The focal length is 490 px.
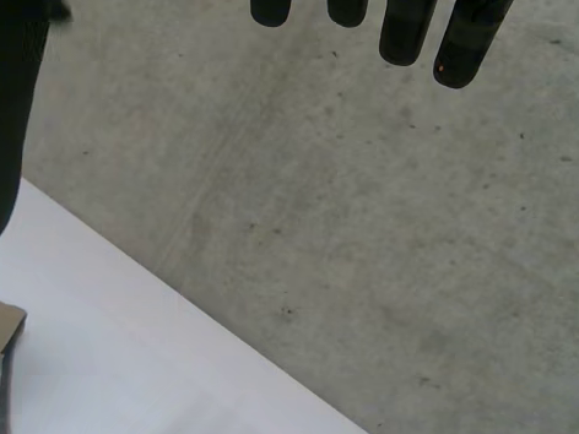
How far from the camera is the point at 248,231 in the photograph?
71.7 centimetres

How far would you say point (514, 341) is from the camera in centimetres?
64.1

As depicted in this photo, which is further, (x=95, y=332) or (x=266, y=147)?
(x=266, y=147)

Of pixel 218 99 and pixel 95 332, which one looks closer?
pixel 95 332

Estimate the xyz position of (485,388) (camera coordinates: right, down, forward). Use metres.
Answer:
(0.252, 0.221, 0.653)

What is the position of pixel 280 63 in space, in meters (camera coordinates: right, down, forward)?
(-0.014, -0.223, 0.691)

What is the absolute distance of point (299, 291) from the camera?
2.311ft

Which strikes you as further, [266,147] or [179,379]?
[266,147]

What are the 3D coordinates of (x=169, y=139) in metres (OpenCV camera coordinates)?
(-0.187, -0.122, 0.738)

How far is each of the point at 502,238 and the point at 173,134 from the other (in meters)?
0.486

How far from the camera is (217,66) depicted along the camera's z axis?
0.713 metres

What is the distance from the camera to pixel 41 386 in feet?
1.358

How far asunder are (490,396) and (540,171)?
0.296m

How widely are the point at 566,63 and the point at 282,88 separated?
35.9 centimetres

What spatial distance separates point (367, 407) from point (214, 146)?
0.433m

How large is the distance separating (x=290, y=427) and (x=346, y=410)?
0.136 meters

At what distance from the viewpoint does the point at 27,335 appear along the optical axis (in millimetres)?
460

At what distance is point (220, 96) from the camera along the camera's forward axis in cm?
71.5

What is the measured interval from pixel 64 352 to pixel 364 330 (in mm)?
392

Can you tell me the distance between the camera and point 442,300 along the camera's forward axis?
659 millimetres

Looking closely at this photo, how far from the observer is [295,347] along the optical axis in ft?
2.332
